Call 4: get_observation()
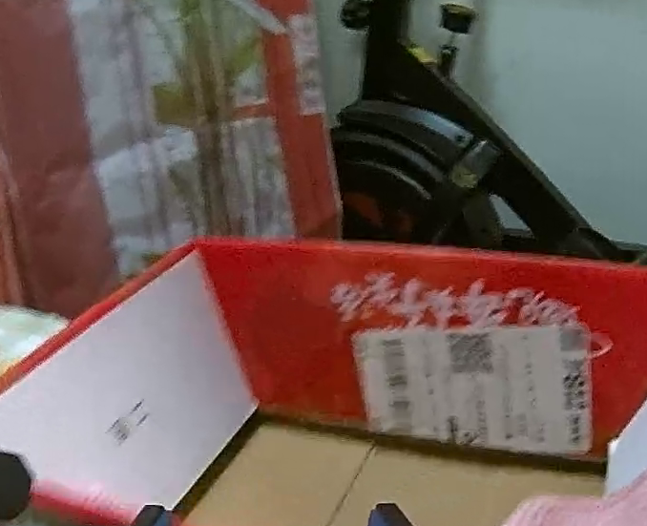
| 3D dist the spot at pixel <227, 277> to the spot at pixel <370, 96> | 0.784m |
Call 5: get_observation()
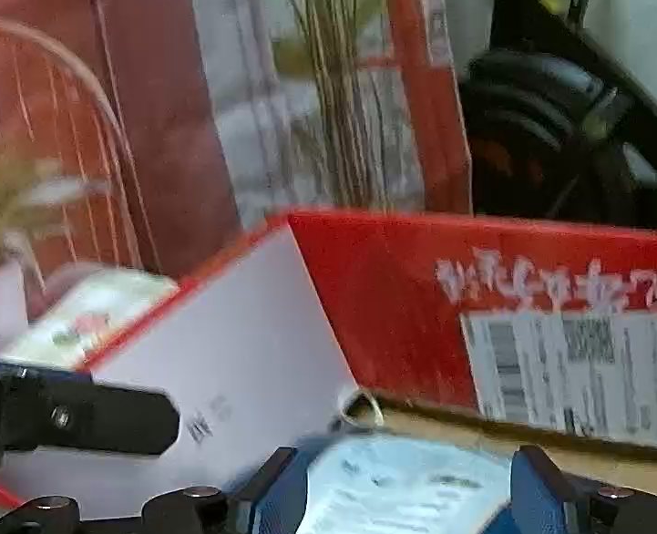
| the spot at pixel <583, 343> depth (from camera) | 0.307m |
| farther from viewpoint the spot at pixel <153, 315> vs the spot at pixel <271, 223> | the spot at pixel <271, 223> |
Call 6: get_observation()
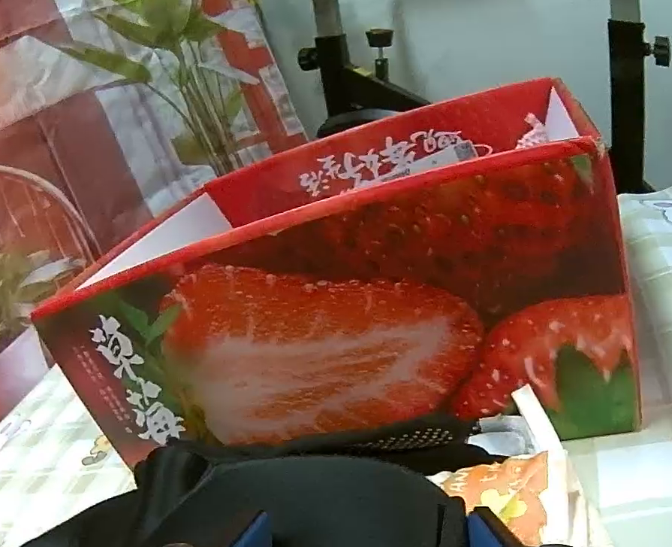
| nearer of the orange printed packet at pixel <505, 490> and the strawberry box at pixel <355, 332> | the orange printed packet |
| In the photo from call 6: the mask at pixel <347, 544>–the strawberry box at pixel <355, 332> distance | 0.111m |
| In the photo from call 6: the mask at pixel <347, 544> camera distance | 0.130m |
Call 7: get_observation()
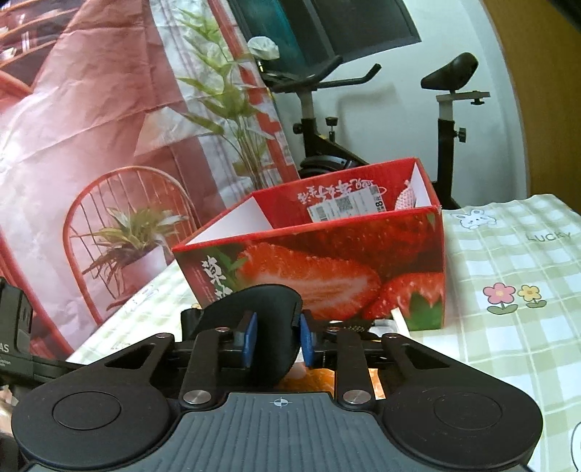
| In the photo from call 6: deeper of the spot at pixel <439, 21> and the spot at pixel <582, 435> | the spot at pixel <439, 21> |
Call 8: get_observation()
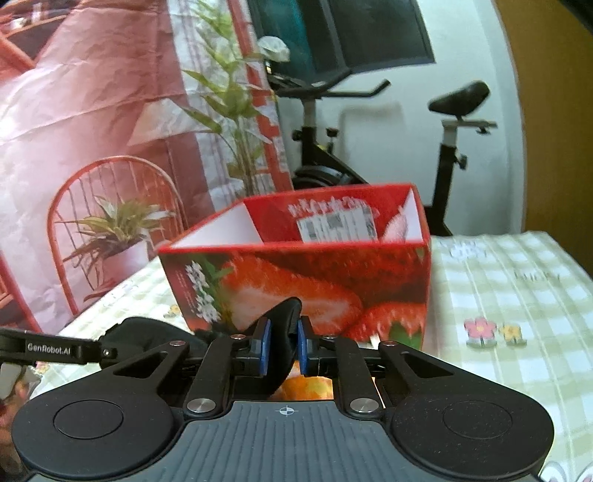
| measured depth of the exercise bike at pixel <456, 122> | 0.715m |
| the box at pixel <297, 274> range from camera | 0.254m |
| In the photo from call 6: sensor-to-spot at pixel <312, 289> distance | 0.229m |
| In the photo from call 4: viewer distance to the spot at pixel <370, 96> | 1.144m |
